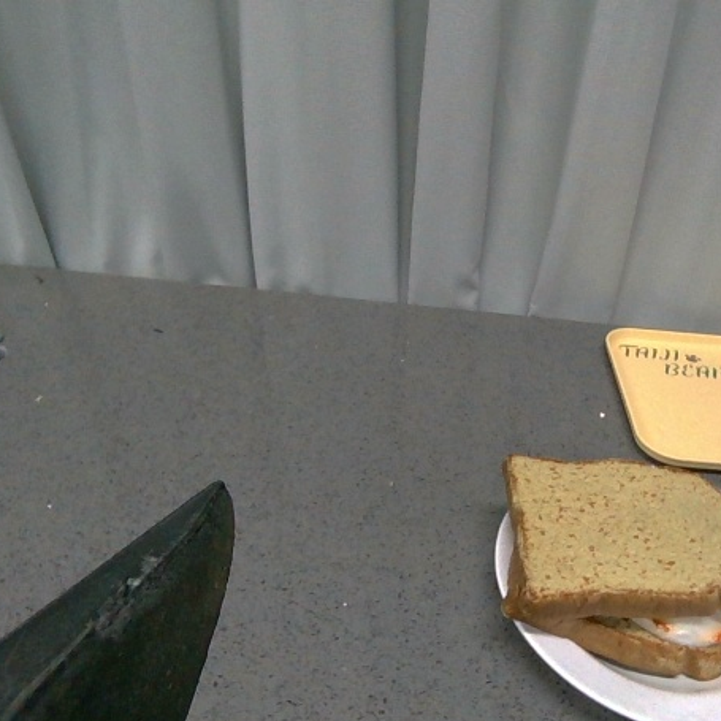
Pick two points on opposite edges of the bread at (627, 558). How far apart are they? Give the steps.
Real span ≈ 12.5 cm
Edge pixels: (616, 661), (639, 463)
Span in the image = √((639 − 616)² + (661 − 463)²) = 199 px
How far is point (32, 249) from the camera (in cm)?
77.4
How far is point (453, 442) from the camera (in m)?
0.54
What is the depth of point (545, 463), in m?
0.42
